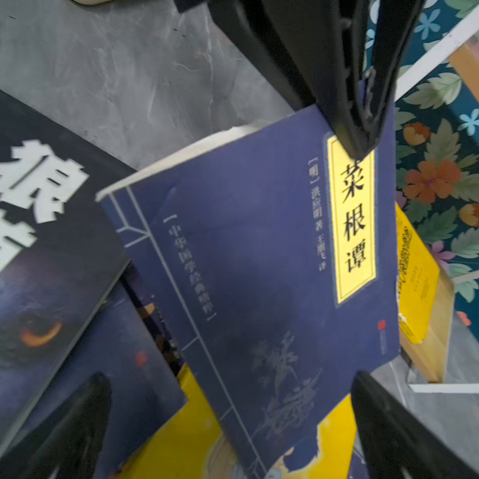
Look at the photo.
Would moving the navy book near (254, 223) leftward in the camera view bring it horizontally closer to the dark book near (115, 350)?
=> yes
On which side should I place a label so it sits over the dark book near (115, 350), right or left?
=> left
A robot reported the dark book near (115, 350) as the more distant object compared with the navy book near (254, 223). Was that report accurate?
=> yes
